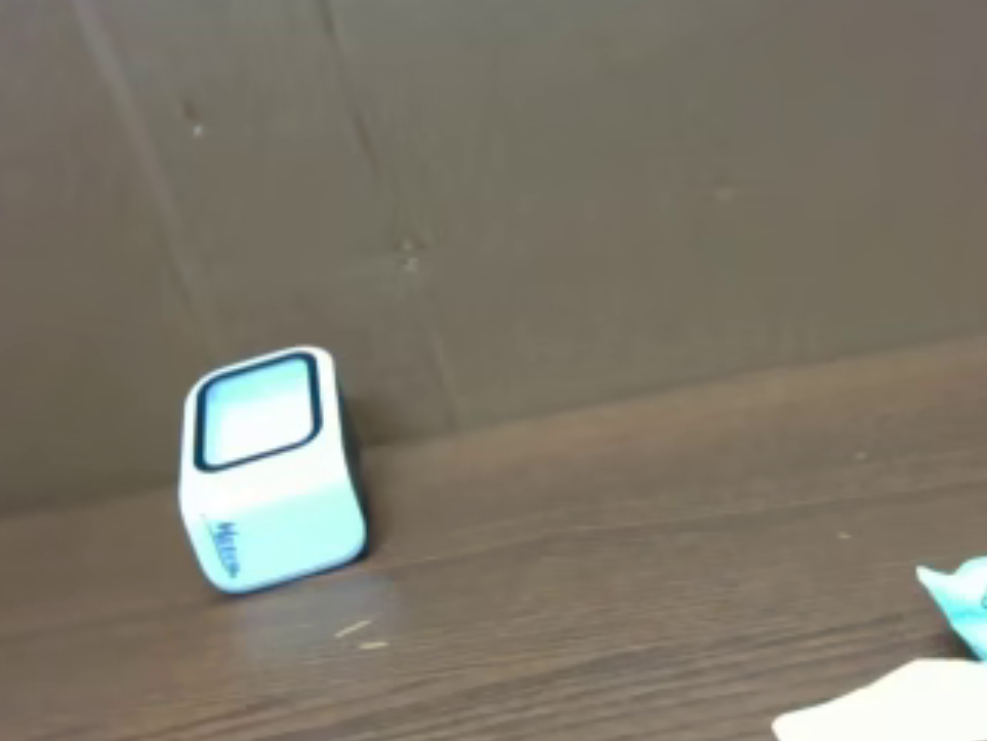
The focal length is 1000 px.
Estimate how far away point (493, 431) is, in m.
0.651
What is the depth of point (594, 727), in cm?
37.7
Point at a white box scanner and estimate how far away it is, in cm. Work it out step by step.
Location: (272, 499)
Edge pixels: (179, 493), (355, 447)
Apparent span = √((355 − 179)² + (493 − 447)²) = 182 px
Actual span ≈ 9.5 cm
Depth = focal length × actual span / apparent span = 1000 × 9.5 / 182 = 52.2 cm
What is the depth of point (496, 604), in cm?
46.7
